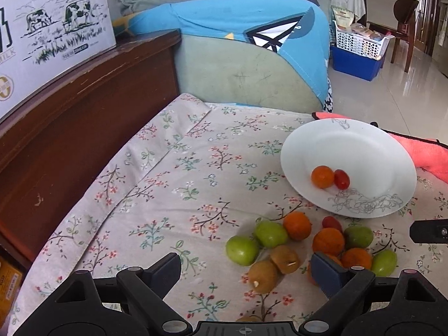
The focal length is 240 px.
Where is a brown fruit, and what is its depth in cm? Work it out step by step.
Position in the image: (263, 276)
Opposite edges: (248, 276), (277, 276)
Apparent size = 277 - 248 = 29 px
True size ≈ 2.7 cm
Distance = focal length × true size / apparent size = 240 × 2.7 / 29 = 22.3 cm
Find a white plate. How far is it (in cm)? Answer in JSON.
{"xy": [380, 168], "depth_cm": 32.5}
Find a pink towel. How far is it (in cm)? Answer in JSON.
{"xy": [432, 155], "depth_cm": 30.9}
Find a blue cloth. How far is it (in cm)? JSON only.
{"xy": [238, 18], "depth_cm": 36.4}
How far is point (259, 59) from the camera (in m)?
0.42
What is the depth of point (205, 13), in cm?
36.9
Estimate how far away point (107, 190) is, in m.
0.29
